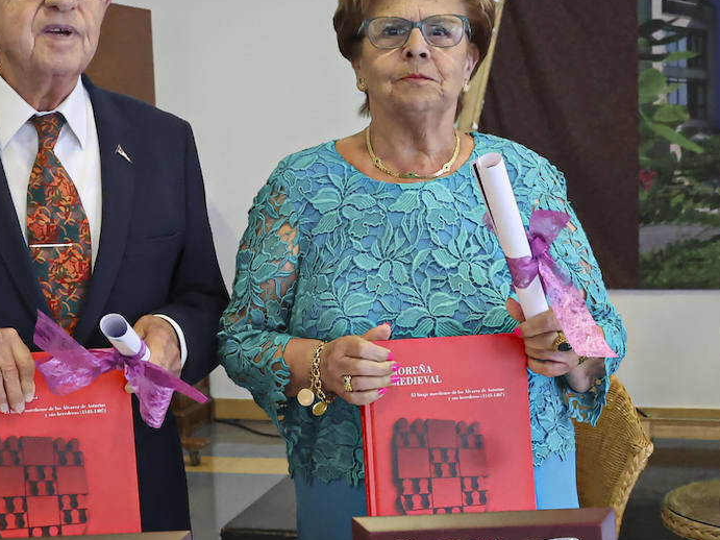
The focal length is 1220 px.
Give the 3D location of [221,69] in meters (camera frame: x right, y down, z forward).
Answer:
(-0.78, -1.13, 6.99)

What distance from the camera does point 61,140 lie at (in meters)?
1.64

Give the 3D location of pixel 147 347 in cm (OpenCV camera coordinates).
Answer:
(-24, 9, 139)

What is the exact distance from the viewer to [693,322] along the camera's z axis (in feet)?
21.2

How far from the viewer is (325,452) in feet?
5.57

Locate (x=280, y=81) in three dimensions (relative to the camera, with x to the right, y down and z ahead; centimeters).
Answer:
(-44, -105, 693)

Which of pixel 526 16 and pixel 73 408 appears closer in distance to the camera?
pixel 73 408

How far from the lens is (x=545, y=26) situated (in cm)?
645

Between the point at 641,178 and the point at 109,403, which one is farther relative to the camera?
the point at 641,178

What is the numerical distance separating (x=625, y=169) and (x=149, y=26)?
8.95 ft

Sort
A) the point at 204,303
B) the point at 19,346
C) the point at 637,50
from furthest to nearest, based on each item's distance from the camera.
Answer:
the point at 637,50 > the point at 204,303 > the point at 19,346

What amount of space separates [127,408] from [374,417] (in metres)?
0.27

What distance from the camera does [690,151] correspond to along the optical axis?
6379mm

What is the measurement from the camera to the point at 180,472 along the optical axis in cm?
171

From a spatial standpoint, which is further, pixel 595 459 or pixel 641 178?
pixel 641 178

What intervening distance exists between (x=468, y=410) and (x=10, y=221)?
65 centimetres

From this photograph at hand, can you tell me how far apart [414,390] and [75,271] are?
0.52 meters

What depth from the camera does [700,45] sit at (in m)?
6.35

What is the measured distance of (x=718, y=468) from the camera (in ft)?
15.3

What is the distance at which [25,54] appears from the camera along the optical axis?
5.11ft

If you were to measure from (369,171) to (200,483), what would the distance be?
420 centimetres

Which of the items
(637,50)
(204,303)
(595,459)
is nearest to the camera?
(204,303)

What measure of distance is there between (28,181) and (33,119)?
8 centimetres
